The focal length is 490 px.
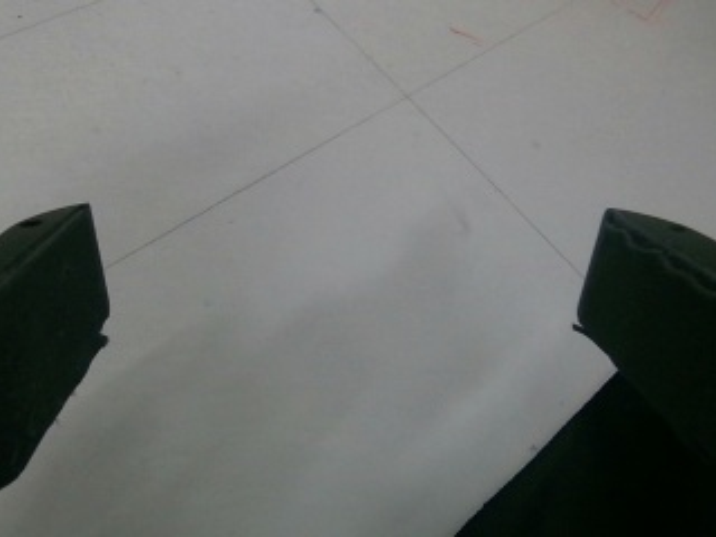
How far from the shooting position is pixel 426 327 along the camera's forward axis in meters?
0.139

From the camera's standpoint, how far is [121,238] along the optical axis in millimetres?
131

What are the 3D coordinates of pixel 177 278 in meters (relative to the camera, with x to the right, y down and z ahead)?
(-0.050, 0.003, 0.130)

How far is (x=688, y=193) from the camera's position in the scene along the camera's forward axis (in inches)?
7.04

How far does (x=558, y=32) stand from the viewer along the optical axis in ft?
0.658

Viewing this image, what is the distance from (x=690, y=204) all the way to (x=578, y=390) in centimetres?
8.5

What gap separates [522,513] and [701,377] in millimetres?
73

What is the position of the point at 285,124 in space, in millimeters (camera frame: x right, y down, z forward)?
(-24, -47, 158)

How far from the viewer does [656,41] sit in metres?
0.209

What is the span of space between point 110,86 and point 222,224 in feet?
0.208

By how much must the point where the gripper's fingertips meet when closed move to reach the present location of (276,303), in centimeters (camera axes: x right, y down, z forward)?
(-1.7, 1.4, 2.5)

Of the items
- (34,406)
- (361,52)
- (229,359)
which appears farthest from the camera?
(361,52)

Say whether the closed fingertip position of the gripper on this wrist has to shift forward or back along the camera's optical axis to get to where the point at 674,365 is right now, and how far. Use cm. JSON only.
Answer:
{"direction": "back", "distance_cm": 3.5}

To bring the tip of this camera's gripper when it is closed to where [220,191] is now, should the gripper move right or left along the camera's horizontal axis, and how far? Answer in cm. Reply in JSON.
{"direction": "left", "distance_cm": 3.6}

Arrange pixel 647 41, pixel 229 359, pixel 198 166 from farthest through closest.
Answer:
pixel 647 41, pixel 198 166, pixel 229 359

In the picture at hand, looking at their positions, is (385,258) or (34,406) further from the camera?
(385,258)

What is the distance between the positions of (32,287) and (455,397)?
104 millimetres

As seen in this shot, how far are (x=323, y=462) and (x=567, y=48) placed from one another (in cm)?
18.0

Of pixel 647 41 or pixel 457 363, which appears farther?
pixel 647 41

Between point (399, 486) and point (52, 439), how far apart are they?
0.275 feet

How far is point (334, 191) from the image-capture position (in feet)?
0.495

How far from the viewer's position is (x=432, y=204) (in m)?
0.156

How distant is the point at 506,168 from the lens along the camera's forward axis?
0.550 ft

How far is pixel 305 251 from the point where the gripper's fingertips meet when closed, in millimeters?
35

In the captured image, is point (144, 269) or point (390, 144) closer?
point (144, 269)

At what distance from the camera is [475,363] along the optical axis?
0.451 ft

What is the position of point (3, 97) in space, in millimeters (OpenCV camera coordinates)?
(-111, -54, 142)
